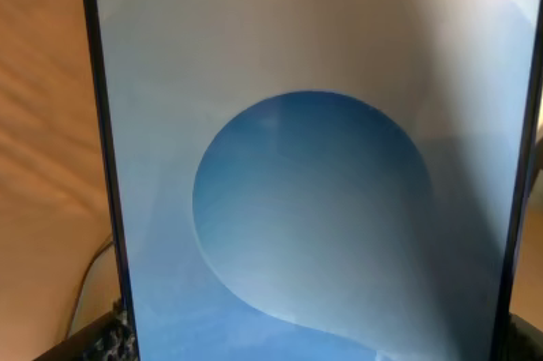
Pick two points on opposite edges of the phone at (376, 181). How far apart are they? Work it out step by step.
Real size ≈ 7.5 cm
Edges: (108, 181), (527, 181)
Size in the image = 527 − 108 = 419 px
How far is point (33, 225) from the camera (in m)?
0.330
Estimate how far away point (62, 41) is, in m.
0.286
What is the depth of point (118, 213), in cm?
8.1
